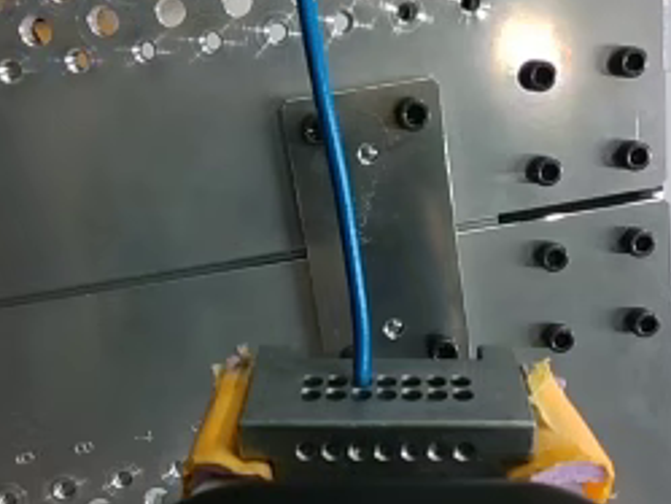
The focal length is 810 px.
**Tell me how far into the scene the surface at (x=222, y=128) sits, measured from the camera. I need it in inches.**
About 10.1 in.

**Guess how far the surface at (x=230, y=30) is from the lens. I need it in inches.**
About 9.8 in.

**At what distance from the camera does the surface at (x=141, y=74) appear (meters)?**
About 0.251 m.

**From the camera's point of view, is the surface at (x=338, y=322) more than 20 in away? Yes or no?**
No.

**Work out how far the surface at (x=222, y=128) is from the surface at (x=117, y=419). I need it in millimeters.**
About 106 mm.

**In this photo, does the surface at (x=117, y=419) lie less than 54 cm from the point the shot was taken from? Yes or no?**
Yes.

